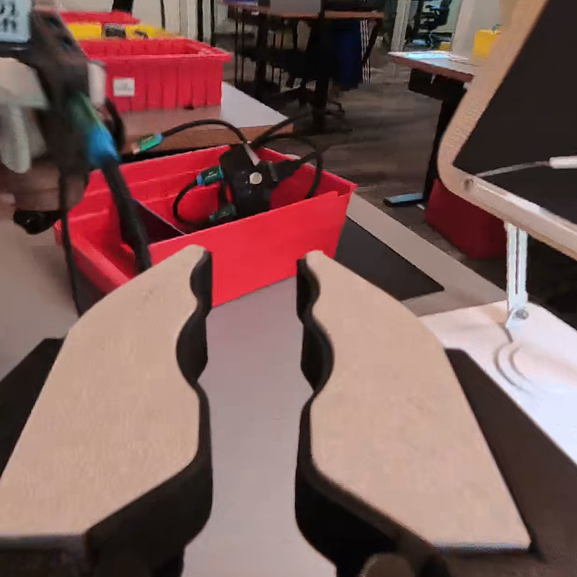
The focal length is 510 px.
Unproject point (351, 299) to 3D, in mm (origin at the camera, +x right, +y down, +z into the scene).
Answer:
(13, 2, 108)

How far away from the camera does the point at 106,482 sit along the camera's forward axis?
67mm

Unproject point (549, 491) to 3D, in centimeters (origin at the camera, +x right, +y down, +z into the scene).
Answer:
(3.5, 2.7, 7.2)

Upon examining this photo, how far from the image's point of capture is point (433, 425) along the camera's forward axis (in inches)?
3.15

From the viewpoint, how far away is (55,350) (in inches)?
3.49

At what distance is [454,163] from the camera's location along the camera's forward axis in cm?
49.6

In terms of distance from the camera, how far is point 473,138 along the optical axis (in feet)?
1.58

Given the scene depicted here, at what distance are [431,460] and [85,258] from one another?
51.3cm

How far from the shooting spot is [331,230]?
2.062 feet

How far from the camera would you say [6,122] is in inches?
10.24

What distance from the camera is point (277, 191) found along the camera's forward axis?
712mm

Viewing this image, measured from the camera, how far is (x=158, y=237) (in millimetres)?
570

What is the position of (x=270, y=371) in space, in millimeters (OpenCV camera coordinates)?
(-19, 75, 475)
